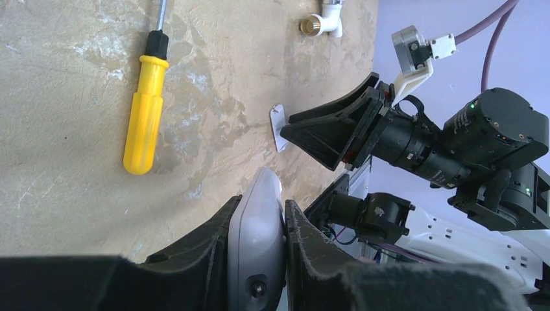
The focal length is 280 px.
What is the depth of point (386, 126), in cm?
28.5
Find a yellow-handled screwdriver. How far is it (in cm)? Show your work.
Position in the image: (146, 111)
Edge pixels: (138, 85), (161, 89)
Apparent size = √((161 - 138)² + (89 - 85)²) = 23 px
Real size ≈ 1.5 cm
Distance from the camera = focal length × real size / apparent size = 280 × 1.5 / 23 = 18.3 cm
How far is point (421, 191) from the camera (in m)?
0.755
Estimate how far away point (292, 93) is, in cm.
37.3
